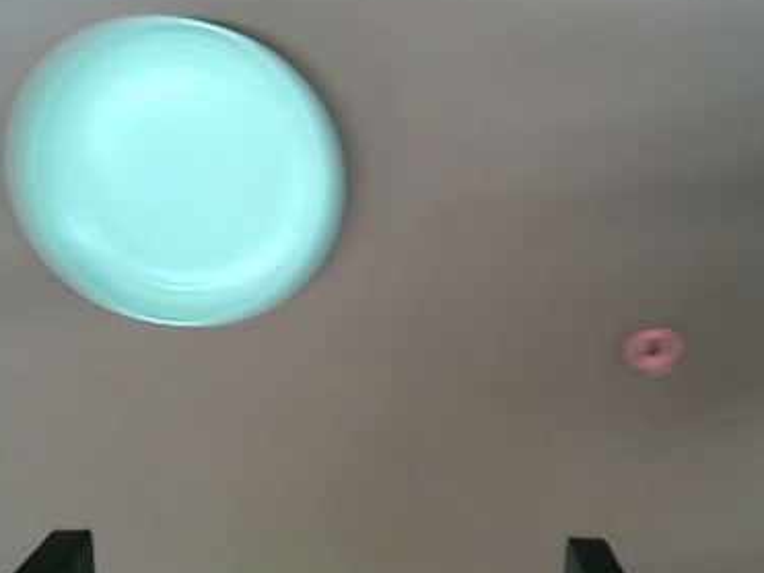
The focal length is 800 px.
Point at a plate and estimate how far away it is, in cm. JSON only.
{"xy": [176, 157], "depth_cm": 52.2}
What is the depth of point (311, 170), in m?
0.520
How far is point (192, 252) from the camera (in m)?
0.544
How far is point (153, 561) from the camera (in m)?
0.636
